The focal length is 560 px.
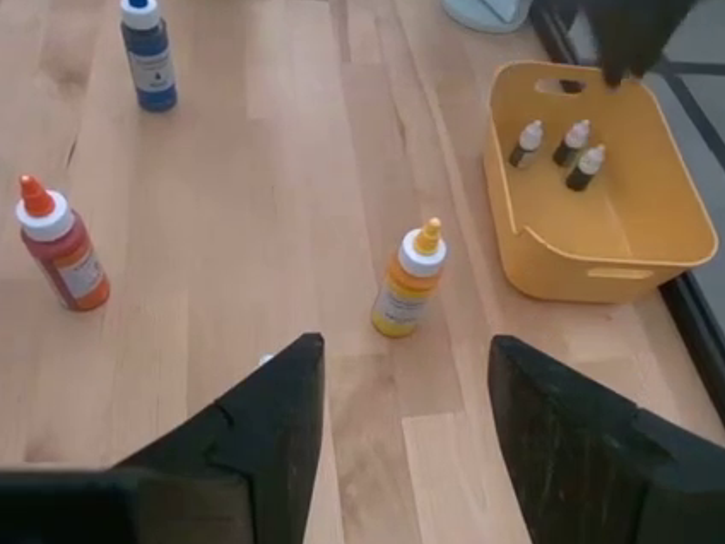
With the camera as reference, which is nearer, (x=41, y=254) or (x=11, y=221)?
(x=41, y=254)

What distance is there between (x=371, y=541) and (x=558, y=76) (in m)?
0.40

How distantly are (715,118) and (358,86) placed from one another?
6.457ft

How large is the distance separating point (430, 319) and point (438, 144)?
0.19 meters

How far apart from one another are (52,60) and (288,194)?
0.867 ft

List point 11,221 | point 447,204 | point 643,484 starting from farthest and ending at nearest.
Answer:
point 447,204, point 11,221, point 643,484

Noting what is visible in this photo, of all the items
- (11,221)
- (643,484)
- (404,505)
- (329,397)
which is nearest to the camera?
(643,484)

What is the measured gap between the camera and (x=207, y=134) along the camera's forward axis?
0.49 m

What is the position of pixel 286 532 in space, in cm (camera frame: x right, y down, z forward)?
(-1.1, 3.7, 7.8)

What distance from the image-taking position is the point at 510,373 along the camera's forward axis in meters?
0.09

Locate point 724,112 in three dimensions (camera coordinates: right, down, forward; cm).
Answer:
(132.6, -58.7, 203.4)

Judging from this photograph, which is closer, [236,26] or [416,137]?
[416,137]

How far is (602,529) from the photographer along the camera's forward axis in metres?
0.07

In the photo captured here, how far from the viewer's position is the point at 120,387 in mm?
358

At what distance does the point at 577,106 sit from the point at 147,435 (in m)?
0.44

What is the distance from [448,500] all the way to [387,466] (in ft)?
0.14

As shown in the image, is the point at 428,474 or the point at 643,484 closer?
the point at 643,484

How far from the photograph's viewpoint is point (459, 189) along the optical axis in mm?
496

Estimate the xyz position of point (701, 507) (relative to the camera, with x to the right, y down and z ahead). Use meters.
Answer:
(0.030, 0.021, 0.049)

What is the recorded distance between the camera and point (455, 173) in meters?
0.51

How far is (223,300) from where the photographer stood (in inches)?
15.89

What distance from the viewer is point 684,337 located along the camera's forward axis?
1.446 ft

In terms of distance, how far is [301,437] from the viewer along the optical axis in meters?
0.09
